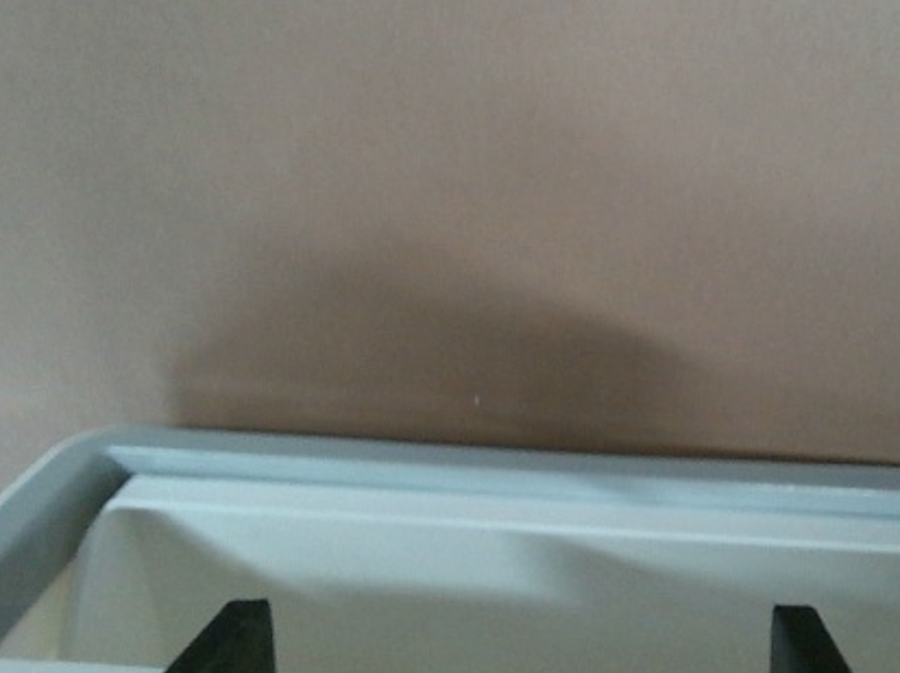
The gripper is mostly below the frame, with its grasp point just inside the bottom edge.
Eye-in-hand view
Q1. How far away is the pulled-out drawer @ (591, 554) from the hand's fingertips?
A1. The gap is 46 millimetres.

